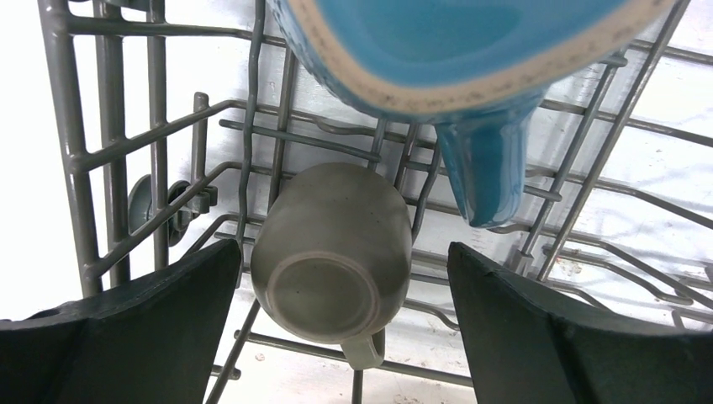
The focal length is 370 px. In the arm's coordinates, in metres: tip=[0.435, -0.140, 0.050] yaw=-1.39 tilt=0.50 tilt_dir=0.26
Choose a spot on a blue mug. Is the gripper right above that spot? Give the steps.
Blue mug: pixel (446, 63)
Where the gripper would land: (342, 247)
Gap right in the image: about 0.021 m
Gap up in the image: about 0.071 m
Image right, in the arm's axes = (cos(yaw), sin(yaw)) = (cos(-1.39), sin(-1.39)) = (0.180, -0.984)
Image up, in the arm's axes = (-sin(yaw), cos(yaw)) = (0.984, 0.180)
Move = gap right * image right + gap up * image up = 0.021 * (0.180, -0.984) + 0.071 * (0.984, 0.180) = (0.074, -0.008) m
Target = tip + move = (0.435, -0.140) + (0.074, -0.008) = (0.509, -0.148) m
Length of the move = sqrt(0.074^2 + (-0.008)^2) = 0.074 m
Lined up (within 0.02 m)? 0.074 >= 0.02, so no
